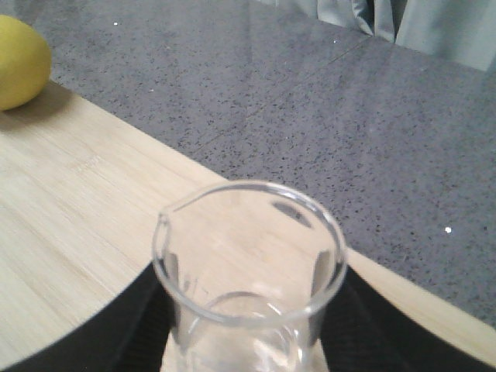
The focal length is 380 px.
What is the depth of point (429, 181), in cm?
27.4
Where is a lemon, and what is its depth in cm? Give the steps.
Position in the image: (25, 50)
Opposite edges: (25, 23), (25, 102)
Apparent size = 102 - 23 = 79 px
Physical size ≈ 5.5 cm
Depth = focal length × physical size / apparent size = 380 × 5.5 / 79 = 26.5 cm
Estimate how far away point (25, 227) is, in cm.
20.7
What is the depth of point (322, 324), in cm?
10.9
